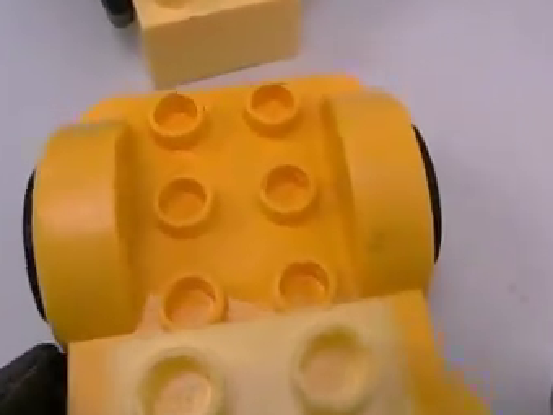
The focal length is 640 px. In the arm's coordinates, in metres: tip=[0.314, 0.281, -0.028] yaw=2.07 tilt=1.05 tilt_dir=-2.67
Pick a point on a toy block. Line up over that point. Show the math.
Toy block: at (194, 209)
Where the gripper would land: (314, 378)
Offset right in the image ≈ -0.019 m
Offset up in the image ≈ 0.023 m
Image right, in the arm's axes = (cos(yaw), sin(yaw)) = (cos(2.07), sin(2.07)) = (-0.479, 0.878)
Image up, in the arm's axes = (-sin(yaw), cos(yaw)) = (-0.878, -0.479)
Move = offset right × image right + offset up × image up = -0.019 × (-0.479, 0.878) + 0.023 × (-0.878, -0.479) = (-0.011, -0.028) m
Goal = tip + move = (0.314, 0.281) + (-0.011, -0.028) = (0.303, 0.253) m
Length of the move = √((-0.011)² + (-0.028)²) = 0.030 m
Lined up to begin with (within 0.02 m)? 0.030 ≥ 0.02, so no
